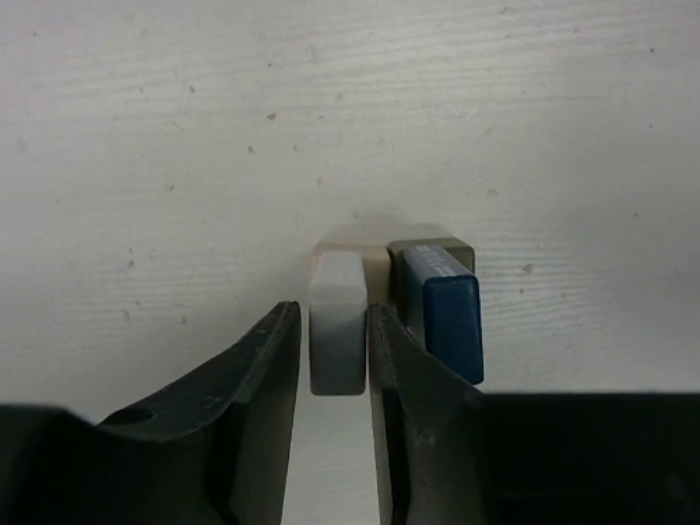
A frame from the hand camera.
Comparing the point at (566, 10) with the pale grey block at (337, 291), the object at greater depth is the point at (566, 10).
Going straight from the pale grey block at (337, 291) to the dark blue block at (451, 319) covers 0.031 meters.
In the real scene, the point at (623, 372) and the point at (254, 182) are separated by 0.179 meters, point to point.
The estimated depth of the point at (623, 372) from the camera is 0.237 meters.
